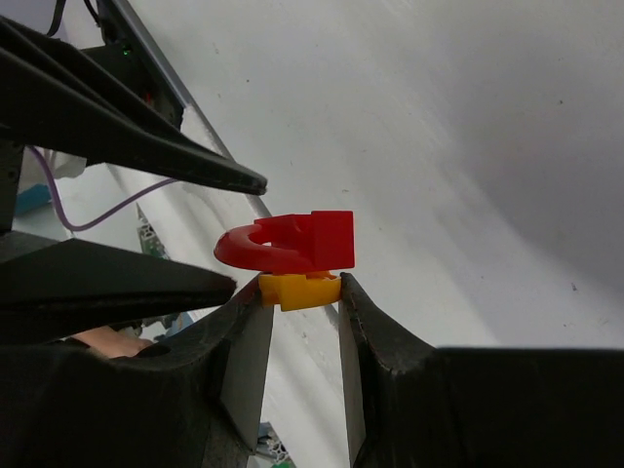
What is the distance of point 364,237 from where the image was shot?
0.254 meters

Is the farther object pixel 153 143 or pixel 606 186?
pixel 606 186

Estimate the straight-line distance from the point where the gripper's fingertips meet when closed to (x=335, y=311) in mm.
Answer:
189

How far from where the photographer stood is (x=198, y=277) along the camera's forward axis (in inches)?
5.02

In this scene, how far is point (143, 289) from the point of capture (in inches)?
4.35

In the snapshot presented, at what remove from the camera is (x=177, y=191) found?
59.1 centimetres

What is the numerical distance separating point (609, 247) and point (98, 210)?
253.8 cm

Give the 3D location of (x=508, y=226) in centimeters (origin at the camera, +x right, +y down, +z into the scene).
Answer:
(8.3, -0.2, 16.8)

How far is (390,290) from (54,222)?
2.761m

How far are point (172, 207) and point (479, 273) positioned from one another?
0.578m

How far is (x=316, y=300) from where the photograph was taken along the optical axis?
11.7cm

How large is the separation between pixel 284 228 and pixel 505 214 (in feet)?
0.324

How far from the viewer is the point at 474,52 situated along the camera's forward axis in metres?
0.147

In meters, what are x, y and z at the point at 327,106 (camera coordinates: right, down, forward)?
(0.004, -0.075, 0.228)

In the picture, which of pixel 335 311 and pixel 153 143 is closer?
pixel 153 143

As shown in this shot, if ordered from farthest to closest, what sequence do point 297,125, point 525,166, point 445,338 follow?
1. point 297,125
2. point 445,338
3. point 525,166

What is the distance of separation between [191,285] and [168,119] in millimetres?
358

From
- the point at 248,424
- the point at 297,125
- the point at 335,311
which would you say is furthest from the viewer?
the point at 335,311

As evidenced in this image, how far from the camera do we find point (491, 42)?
141 mm

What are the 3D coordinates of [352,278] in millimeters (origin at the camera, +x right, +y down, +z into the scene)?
(11, 16, 132)

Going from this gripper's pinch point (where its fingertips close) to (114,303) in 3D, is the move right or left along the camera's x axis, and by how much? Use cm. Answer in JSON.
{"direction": "left", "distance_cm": 5.0}

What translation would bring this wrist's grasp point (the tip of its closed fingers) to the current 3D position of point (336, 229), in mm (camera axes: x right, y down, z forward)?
(11, -19, -25)

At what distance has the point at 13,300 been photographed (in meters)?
0.089

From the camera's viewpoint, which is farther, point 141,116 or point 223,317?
point 141,116

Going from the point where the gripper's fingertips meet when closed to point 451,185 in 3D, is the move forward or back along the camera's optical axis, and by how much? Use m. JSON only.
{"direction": "forward", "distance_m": 0.033}

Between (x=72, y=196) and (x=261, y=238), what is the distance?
2557mm

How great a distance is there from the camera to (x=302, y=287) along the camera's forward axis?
0.381ft
